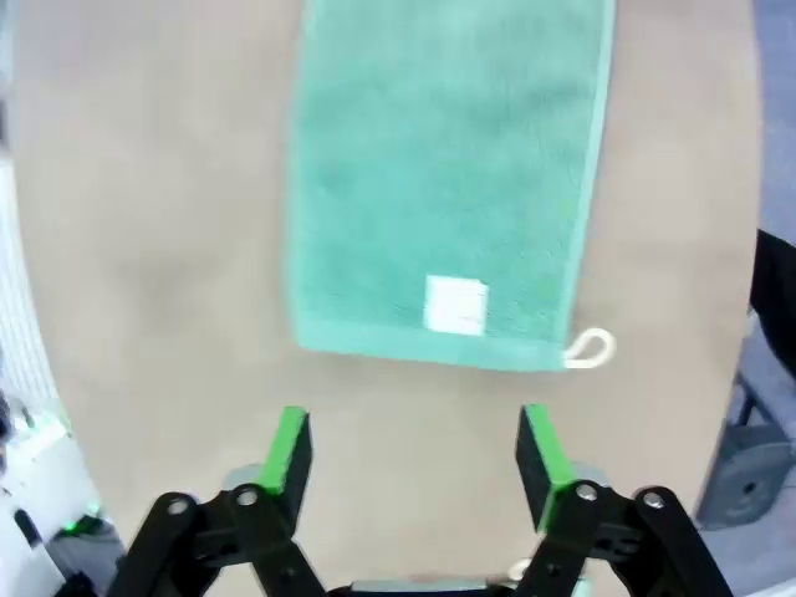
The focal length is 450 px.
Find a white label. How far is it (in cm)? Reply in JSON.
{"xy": [454, 299], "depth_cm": 27.4}
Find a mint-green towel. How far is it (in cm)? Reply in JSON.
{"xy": [445, 133], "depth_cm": 24.5}
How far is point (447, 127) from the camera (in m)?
0.244
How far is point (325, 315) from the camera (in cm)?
28.9
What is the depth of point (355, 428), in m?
0.315
